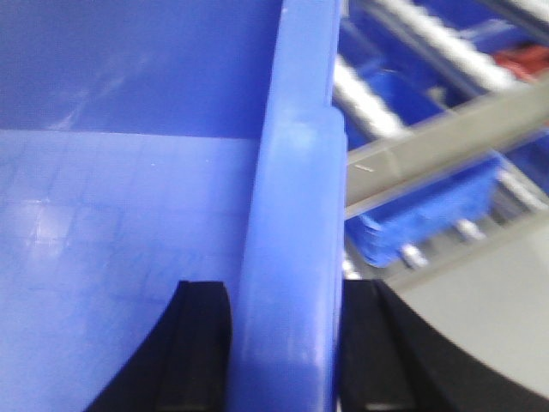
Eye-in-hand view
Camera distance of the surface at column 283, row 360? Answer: 91 millimetres
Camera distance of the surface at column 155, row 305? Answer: 272 millimetres
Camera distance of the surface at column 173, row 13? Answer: 237 millimetres
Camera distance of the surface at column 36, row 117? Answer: 329 millimetres
